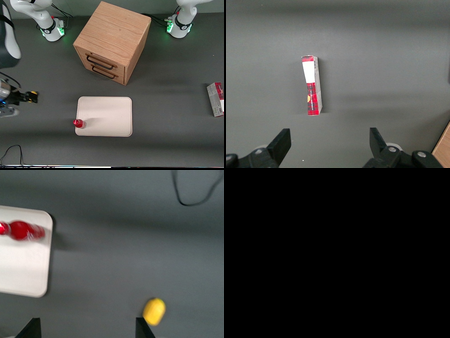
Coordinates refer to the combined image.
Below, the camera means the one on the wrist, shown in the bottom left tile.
(1) Tell me the gap between the fingertips and the bottle @ 19,230.
A. 49 millimeters
B. 297 millimeters
C. 163 millimeters
D. 90 millimeters
Solution: B.
